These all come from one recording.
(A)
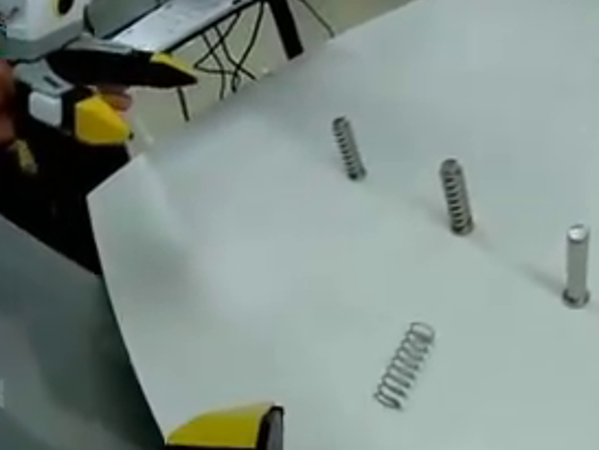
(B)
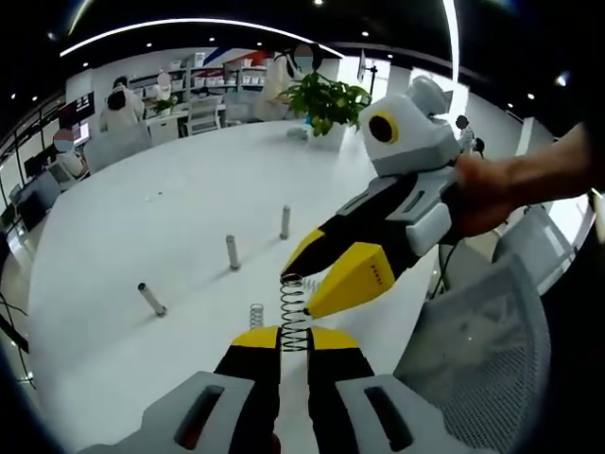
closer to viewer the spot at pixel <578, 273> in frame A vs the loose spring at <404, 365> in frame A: the spot at pixel <578, 273> in frame A
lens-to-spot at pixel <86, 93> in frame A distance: 30.8 cm
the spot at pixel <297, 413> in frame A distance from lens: 26.4 cm
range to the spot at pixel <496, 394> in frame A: 22.0 cm
